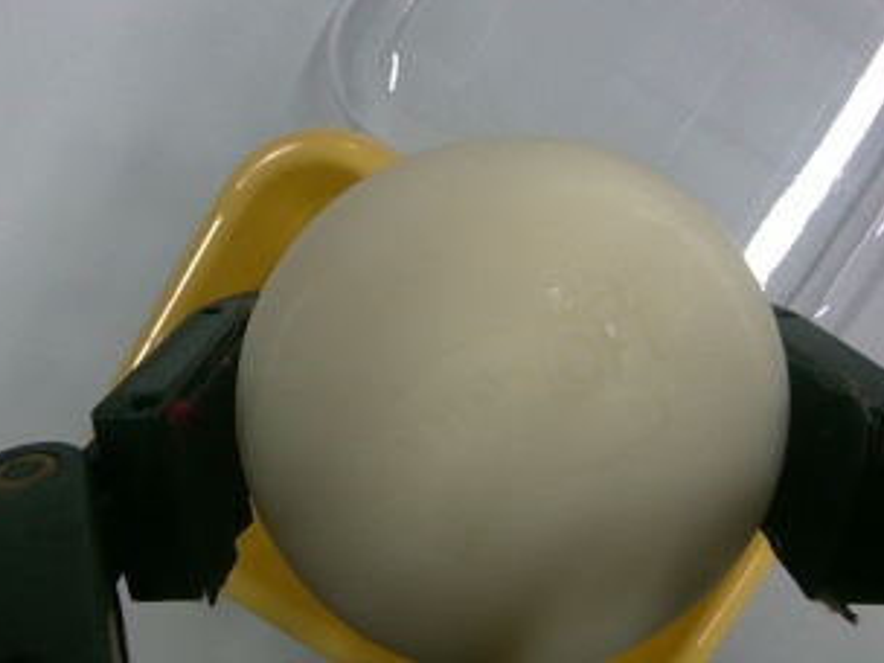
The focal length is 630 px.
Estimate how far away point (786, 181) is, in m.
0.149
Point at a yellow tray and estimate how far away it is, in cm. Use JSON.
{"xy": [300, 173], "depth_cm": 12.0}
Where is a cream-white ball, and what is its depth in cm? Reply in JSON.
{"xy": [513, 396], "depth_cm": 6.6}
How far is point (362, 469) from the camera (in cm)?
7.0
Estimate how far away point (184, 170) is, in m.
0.157
